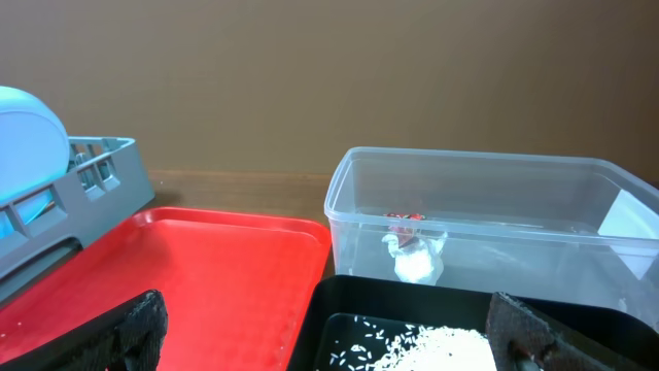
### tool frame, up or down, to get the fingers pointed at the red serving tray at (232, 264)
down

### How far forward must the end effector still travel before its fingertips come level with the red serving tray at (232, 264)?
25.2 cm

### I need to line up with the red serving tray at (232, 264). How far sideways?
left 11.5 cm

